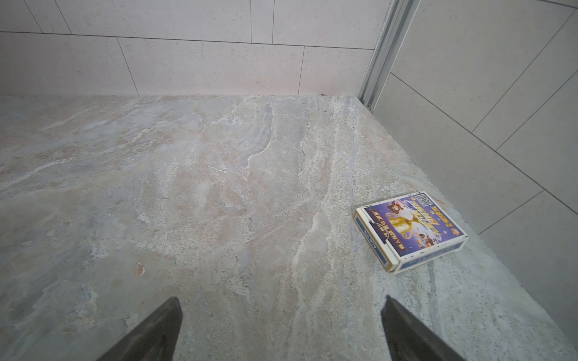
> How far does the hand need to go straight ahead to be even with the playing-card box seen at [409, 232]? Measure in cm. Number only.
9.4
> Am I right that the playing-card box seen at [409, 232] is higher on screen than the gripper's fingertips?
yes
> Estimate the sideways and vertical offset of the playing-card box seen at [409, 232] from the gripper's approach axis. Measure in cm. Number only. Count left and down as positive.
(-12.2, 3.0)
